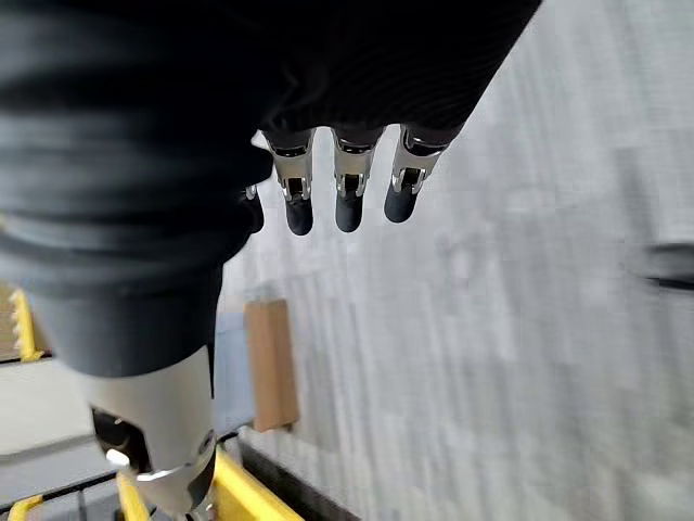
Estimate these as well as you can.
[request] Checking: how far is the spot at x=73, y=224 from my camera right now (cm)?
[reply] 5.0 cm
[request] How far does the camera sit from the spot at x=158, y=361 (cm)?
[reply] 6.5 cm
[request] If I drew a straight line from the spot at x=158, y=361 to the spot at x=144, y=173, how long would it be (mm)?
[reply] 36 mm
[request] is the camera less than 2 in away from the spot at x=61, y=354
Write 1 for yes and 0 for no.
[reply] 0
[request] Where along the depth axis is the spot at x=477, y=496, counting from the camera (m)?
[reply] 0.684 m
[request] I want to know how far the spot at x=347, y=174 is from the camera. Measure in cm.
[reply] 16.0 cm
